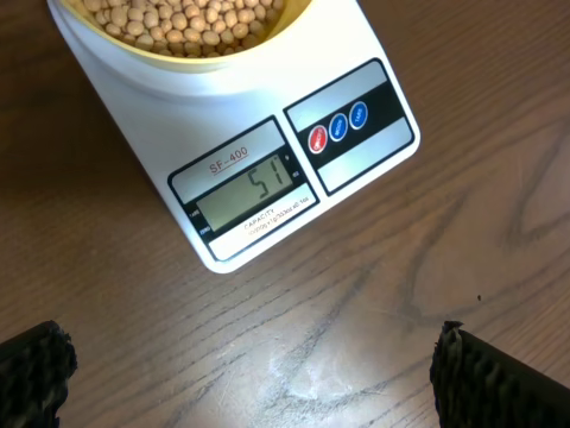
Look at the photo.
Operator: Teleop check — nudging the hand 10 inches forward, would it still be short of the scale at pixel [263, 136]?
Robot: no
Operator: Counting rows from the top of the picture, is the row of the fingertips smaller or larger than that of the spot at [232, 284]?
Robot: larger
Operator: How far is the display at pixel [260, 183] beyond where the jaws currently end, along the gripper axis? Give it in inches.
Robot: 5.0
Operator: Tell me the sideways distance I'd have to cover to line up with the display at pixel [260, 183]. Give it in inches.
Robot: right: 0.1
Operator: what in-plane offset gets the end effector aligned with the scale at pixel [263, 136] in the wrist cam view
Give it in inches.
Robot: right: 0.1 / up: 0.7
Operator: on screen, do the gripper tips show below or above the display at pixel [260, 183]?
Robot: below
